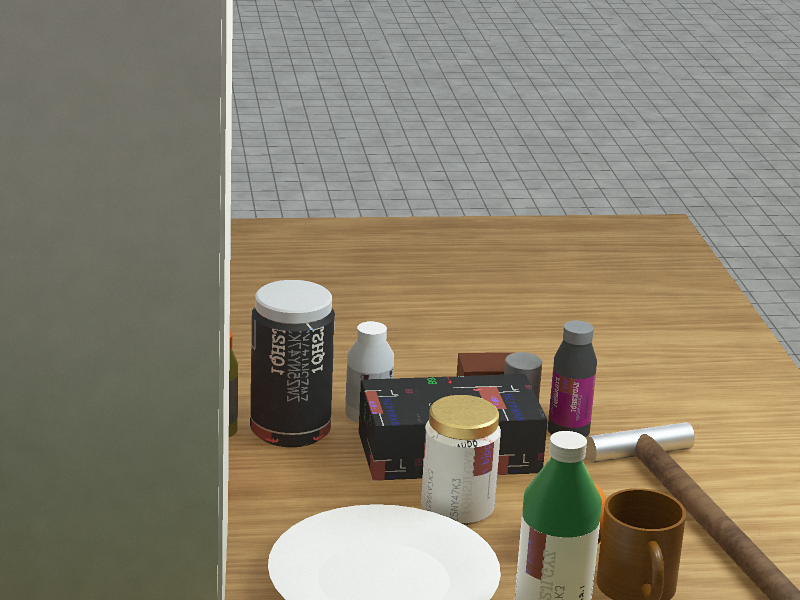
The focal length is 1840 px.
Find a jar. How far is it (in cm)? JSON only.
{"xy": [292, 363], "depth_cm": 179.4}
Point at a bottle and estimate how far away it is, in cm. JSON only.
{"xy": [559, 526], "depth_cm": 150.4}
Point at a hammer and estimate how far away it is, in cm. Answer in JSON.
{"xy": [692, 497], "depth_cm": 174.5}
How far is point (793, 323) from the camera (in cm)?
365.3
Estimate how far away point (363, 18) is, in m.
5.456
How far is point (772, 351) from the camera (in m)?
2.093
